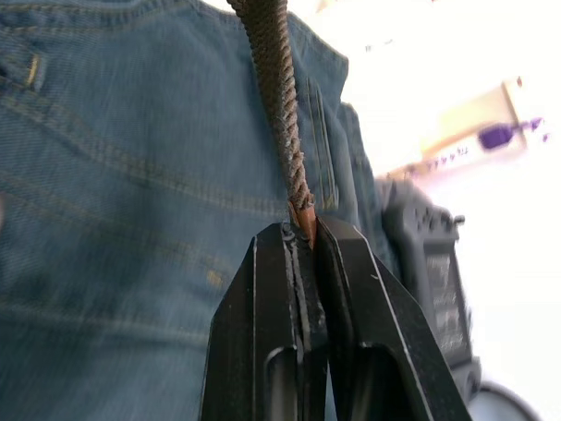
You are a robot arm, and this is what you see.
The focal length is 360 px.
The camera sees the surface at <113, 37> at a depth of 7.4 inches.
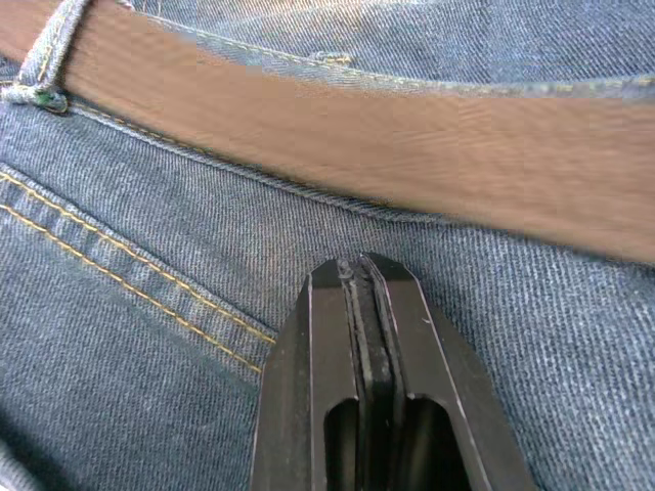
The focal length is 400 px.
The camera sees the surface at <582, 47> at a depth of 3.8 inches.
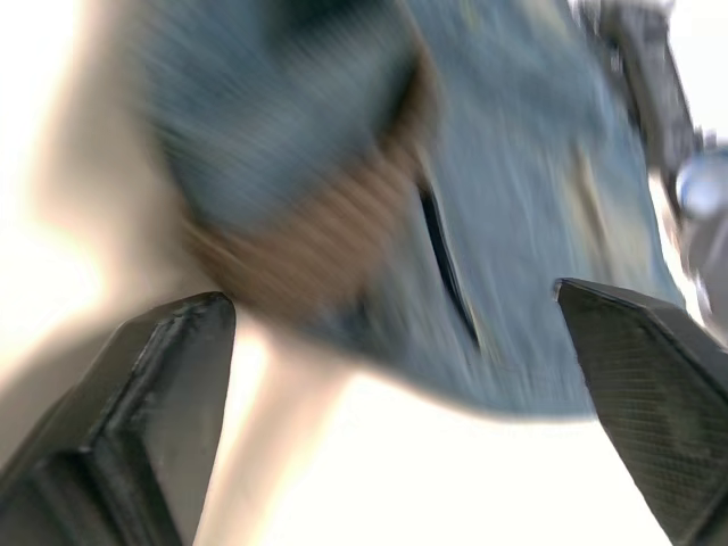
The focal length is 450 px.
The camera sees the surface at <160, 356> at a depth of 2.5 inches.
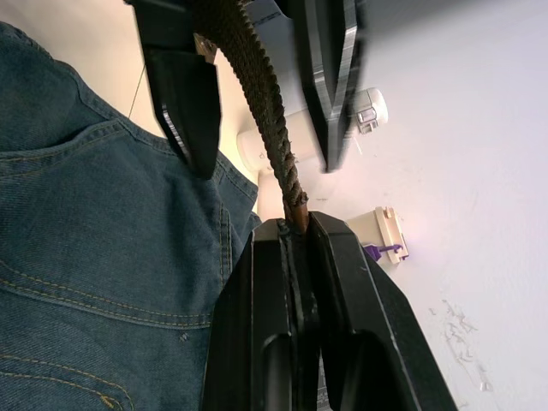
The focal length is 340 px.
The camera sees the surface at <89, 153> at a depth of 9.7 inches.
